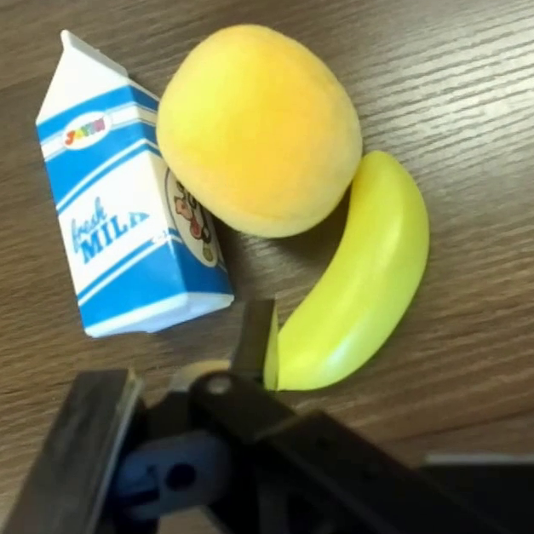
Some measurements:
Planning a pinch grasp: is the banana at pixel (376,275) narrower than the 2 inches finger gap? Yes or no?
yes
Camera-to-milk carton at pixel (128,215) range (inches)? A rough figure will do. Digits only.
8
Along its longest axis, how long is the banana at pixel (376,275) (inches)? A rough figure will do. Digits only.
3
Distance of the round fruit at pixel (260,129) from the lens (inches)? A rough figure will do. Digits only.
7
